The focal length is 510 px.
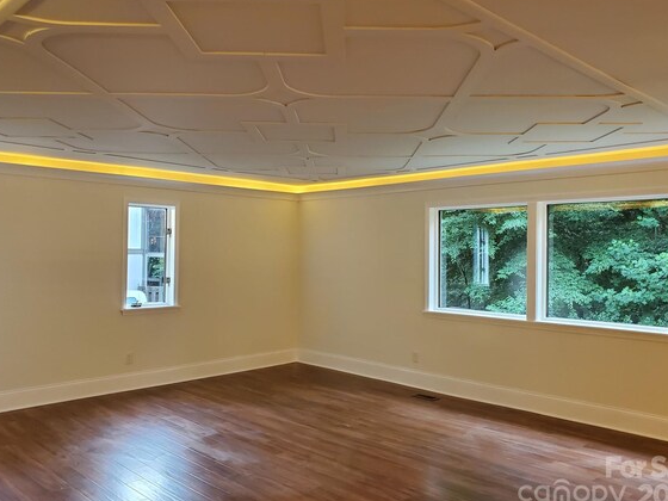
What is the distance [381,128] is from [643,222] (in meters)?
2.63

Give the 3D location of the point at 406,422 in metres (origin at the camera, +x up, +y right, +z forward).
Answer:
(-1.57, 0.66, 4.68)

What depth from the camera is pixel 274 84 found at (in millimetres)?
2616

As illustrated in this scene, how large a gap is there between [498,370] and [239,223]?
367 centimetres

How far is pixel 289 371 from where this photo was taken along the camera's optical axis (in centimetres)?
679

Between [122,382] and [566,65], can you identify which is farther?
[122,382]

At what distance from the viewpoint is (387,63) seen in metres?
2.32

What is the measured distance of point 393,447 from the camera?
13.4 feet

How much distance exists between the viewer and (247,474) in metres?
3.62

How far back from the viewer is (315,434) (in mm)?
4395

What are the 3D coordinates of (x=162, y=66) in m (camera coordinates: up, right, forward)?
(0.87, -0.81, 2.41)

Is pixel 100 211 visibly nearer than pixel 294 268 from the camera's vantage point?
Yes

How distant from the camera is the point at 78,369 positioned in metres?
5.43

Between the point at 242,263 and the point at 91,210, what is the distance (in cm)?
199

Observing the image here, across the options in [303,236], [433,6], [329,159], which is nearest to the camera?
[433,6]

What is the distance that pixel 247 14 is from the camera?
1842 millimetres

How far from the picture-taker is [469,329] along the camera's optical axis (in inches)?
217

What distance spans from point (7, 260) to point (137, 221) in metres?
1.37

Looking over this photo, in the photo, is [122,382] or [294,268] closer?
[122,382]

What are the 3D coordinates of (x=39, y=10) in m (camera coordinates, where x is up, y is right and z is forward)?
(0.87, -1.06, 1.85)

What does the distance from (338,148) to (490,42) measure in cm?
234

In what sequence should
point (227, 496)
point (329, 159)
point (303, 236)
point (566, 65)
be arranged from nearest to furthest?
point (566, 65) → point (227, 496) → point (329, 159) → point (303, 236)

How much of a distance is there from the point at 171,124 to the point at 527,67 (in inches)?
93.6
